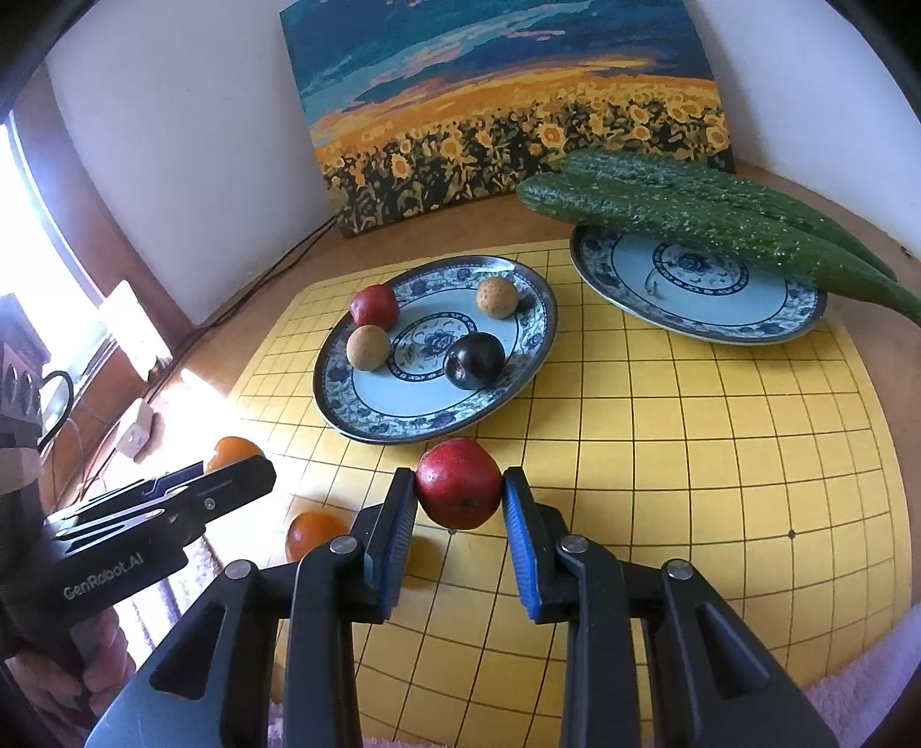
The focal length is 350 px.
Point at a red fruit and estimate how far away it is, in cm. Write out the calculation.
Location: (459, 482)
Opposite edges: (431, 449), (486, 521)
Apparent span = sqrt((486 - 431)^2 + (521 - 449)^2) = 91 px
Real span: about 3.0 cm
Distance from the camera = focal length * real span / apparent span = 350 * 3.0 / 91 = 11.5 cm
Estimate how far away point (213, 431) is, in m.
0.24
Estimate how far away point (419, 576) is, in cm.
12.6
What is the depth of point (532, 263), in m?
0.24
